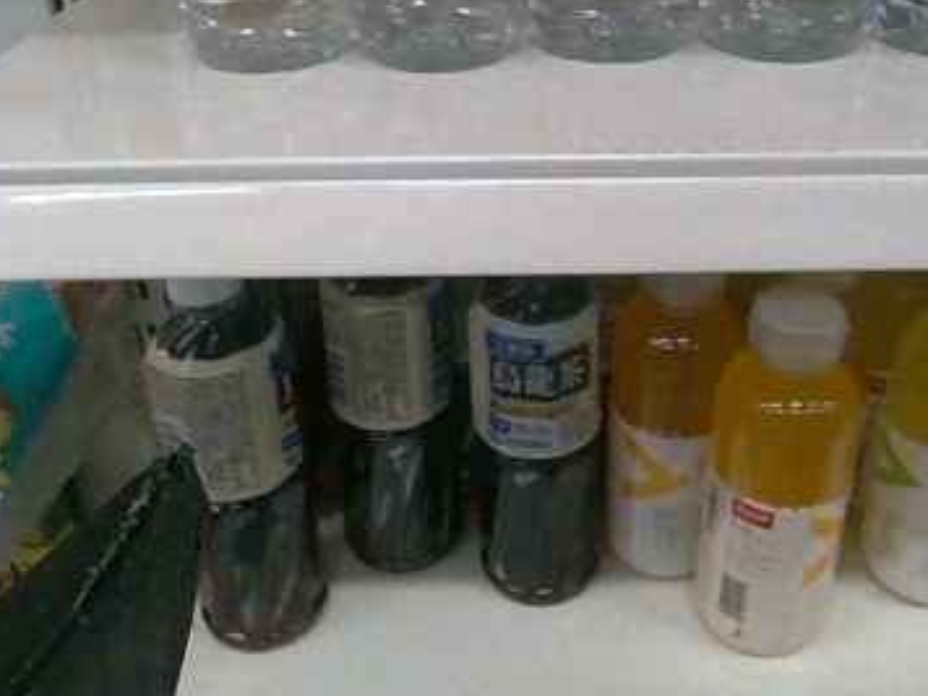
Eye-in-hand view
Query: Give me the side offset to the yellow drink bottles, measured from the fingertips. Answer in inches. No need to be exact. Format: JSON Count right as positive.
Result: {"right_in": 4}
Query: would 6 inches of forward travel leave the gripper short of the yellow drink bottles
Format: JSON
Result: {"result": true}
